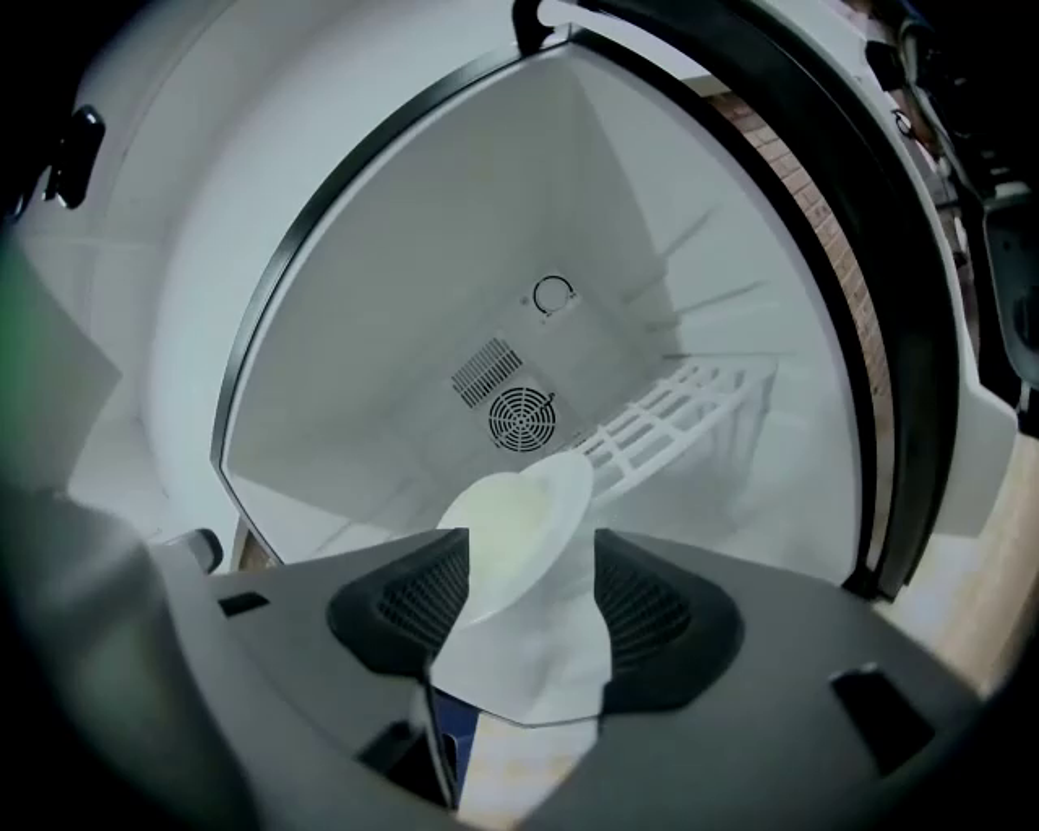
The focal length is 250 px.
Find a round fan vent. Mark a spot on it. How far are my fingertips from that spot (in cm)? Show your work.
Where the fingertips would meet: at (506, 531), depth ≈ 10.7 cm
Round fan vent: at (521, 416), depth ≈ 29.2 cm
Forward = object depth - fingertip depth = 29.2 - 10.7 = 18.5 cm
Right of the fingertips ≈ 0.7 cm
Down from the fingertips ≈ -5.2 cm
Distance = sqrt(forward^2 + right^2 + down^2) = sqrt(18.5^2 + 0.7^2 + (-5.2)^2) = 19.2 cm
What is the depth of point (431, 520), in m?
0.31
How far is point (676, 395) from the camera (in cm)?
17.0
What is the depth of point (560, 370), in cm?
28.0
